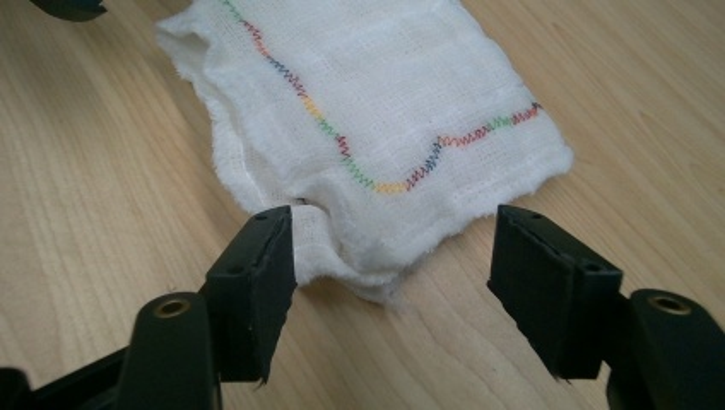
(1) Looking from the camera, how much further away is pixel (635, 272) than pixel (74, 180)? Use a full sentence.
Solution: With pixel (74, 180) set to zero depth, pixel (635, 272) sits at 1.4 inches.
(2) Please report the distance between the lens and pixel (296, 17). Use a full sentence.
Solution: The estimated depth of pixel (296, 17) from the camera is 6.1 inches.
(3) Range to pixel (402, 81)? Tell me briefly.
Solution: From the lens, pixel (402, 81) is about 6.1 inches away.
(4) How far from the camera would you say pixel (110, 240) is? Tell me briefly.
Solution: The z-distance from the camera to pixel (110, 240) is 5.1 inches.
(5) How far does the camera sit from pixel (57, 140)? Tell me briefly.
Solution: Pixel (57, 140) sits 5.5 inches from the camera.
(6) I need to know: is pixel (411, 140) over 9 inches from the camera? Write 1 for yes and 0 for no.
Solution: 0
